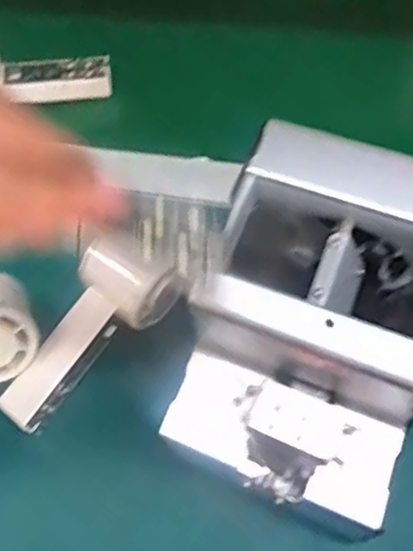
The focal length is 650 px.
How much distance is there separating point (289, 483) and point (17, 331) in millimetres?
194

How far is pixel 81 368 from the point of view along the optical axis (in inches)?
17.78

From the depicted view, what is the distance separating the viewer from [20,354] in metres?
0.432

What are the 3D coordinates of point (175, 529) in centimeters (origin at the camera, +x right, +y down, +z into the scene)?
(-2.1, 16.8, 46.0)

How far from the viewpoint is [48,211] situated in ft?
0.857

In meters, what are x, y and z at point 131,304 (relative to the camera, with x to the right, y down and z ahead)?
(-0.051, 0.018, 0.441)

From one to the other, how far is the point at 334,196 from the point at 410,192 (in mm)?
39

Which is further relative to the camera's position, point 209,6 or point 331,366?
point 209,6

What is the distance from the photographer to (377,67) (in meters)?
0.598

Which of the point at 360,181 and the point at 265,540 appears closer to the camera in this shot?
the point at 360,181

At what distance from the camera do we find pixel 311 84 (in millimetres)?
609

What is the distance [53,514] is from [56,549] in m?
0.022

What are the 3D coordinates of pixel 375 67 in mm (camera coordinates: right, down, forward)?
(160, -198, 598)

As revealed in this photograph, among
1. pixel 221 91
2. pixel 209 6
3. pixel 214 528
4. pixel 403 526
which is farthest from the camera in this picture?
pixel 209 6

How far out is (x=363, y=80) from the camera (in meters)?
0.606

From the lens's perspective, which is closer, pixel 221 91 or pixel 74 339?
pixel 74 339

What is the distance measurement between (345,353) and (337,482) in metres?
0.079

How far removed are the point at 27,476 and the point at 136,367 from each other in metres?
0.107

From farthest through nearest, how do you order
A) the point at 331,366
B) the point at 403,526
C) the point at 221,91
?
the point at 221,91
the point at 403,526
the point at 331,366

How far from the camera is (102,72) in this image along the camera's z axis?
552mm

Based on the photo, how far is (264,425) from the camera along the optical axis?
0.343 metres

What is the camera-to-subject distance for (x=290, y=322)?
1.055 ft

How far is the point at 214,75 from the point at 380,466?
38.9 centimetres
